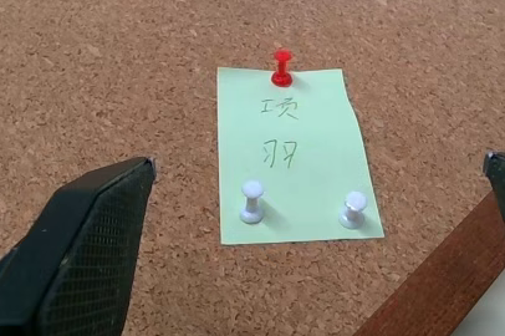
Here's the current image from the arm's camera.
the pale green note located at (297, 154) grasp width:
5.0 centimeters.
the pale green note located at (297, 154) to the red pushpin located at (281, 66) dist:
3.9 centimeters.
